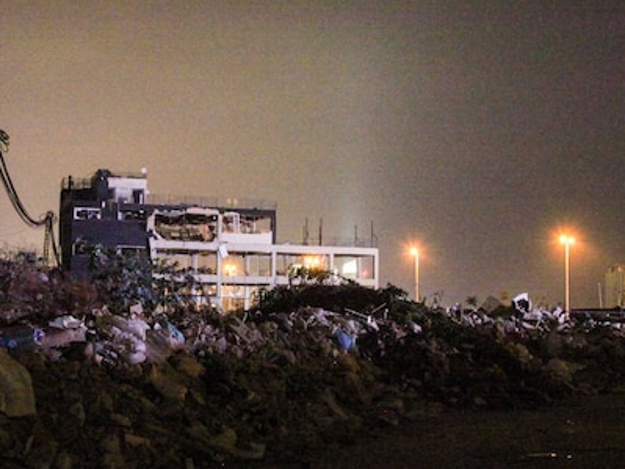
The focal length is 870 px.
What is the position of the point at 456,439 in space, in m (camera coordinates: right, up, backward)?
(1.78, -2.58, -11.33)

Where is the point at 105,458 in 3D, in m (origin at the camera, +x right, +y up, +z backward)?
(-1.91, -2.07, -7.95)

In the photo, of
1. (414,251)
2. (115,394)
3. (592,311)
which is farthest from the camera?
(414,251)

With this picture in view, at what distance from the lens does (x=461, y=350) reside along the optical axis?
16085mm

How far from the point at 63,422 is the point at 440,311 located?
12.0m

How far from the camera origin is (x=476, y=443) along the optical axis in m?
11.1

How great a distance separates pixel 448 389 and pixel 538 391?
1.88m

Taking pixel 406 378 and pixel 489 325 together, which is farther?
pixel 489 325

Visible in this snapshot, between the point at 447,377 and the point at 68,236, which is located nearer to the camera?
the point at 447,377

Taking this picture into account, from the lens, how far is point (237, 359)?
1100cm

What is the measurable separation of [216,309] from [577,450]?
6.91 meters

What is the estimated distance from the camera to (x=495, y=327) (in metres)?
18.4

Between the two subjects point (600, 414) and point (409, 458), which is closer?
point (409, 458)

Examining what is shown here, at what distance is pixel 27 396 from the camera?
765cm

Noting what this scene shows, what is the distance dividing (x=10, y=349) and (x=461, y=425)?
670cm

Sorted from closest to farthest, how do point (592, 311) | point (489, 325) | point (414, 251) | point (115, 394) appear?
point (115, 394)
point (489, 325)
point (592, 311)
point (414, 251)

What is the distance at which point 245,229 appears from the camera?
69589 millimetres

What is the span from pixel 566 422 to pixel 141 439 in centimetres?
723

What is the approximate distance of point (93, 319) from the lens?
10535 millimetres

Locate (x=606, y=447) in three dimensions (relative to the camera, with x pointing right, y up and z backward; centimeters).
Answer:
(345, -253, -1089)

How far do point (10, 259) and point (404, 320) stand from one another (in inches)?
342

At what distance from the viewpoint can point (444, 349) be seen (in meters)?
15.8

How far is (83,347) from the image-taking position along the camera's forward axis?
9097 millimetres
